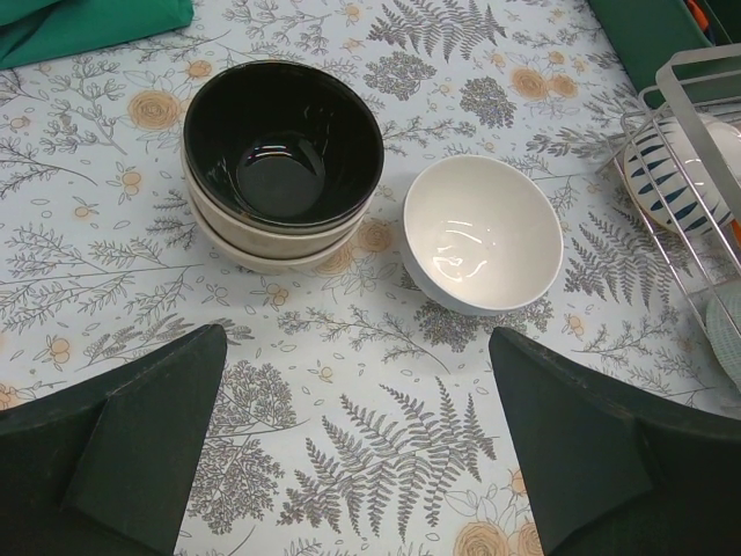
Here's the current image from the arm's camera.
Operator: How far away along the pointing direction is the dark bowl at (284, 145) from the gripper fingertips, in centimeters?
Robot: 17.8
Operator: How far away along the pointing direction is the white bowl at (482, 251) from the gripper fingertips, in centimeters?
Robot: 16.1
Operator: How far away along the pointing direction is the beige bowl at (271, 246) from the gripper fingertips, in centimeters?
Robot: 9.6
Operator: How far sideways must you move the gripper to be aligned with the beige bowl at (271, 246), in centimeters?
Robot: left by 5.0
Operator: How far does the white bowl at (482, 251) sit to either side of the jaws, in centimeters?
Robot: right by 9.4
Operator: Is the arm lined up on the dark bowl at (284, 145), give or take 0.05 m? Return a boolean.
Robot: false
